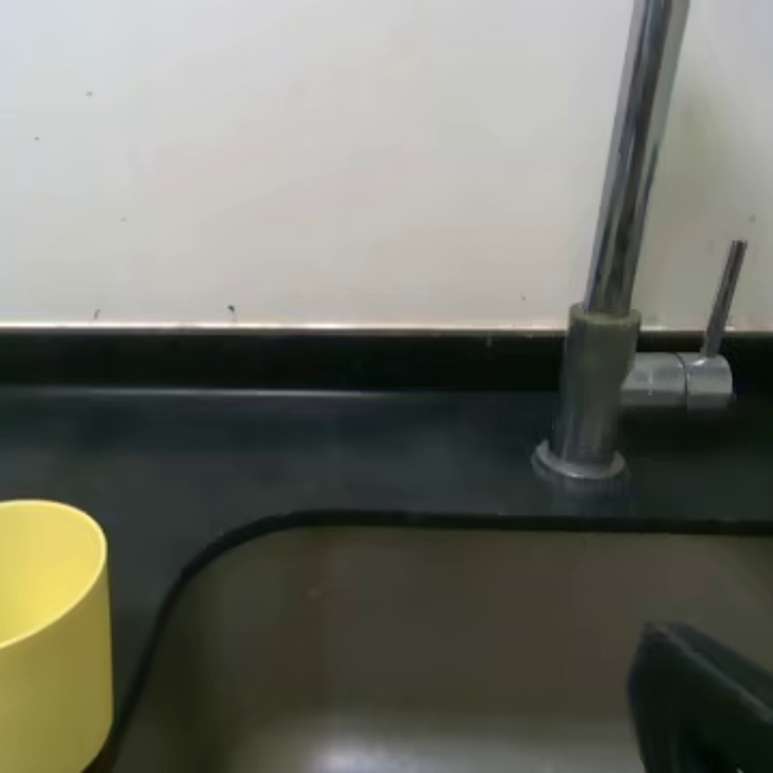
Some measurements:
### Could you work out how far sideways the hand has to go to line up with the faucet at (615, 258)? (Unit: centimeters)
16.3 cm right

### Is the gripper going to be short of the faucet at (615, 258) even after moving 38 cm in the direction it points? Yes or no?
no

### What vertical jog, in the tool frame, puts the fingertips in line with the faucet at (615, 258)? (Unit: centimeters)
3.7 cm down

